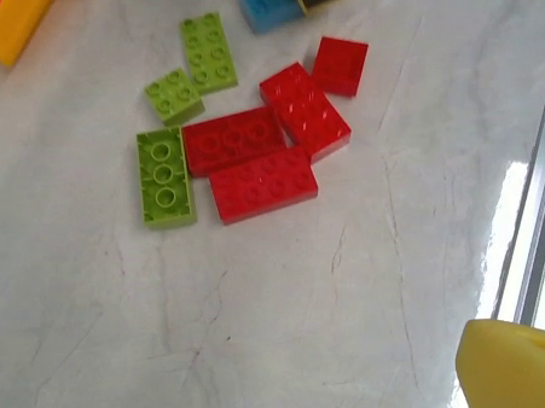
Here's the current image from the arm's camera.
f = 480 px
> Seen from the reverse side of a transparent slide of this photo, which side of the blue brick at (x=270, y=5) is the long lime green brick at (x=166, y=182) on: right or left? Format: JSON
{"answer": "right"}
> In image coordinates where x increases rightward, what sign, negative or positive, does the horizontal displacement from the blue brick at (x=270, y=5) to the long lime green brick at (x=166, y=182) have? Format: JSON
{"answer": "negative"}
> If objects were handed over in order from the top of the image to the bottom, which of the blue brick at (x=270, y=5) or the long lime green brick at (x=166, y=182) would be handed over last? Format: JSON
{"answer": "the long lime green brick"}
